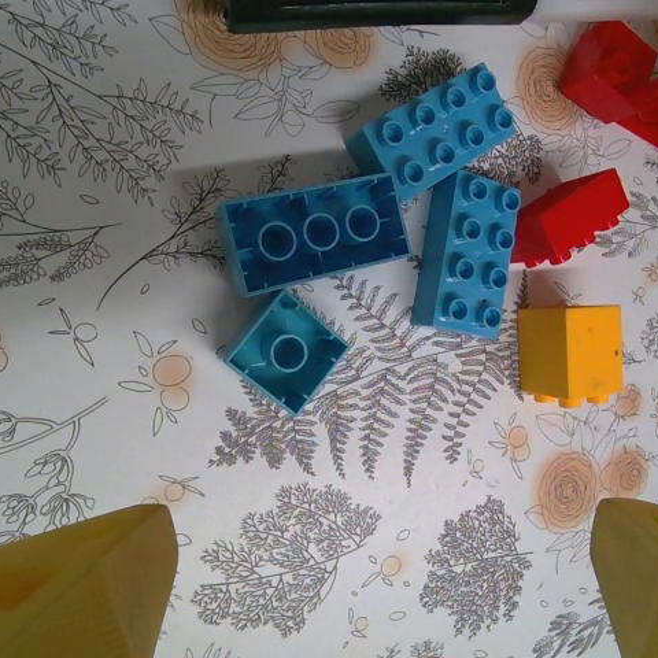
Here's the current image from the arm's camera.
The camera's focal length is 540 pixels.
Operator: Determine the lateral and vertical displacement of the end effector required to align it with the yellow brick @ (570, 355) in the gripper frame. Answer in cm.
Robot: 7.9 cm right, 3.4 cm down
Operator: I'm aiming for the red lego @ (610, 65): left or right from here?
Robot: right
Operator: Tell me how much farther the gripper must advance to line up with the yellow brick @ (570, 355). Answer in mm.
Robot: about 125 mm
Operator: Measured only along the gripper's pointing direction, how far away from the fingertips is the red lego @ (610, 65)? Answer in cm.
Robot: about 19.6 cm
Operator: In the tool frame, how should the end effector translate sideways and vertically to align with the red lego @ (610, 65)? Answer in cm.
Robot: 10.4 cm right, 7.5 cm up
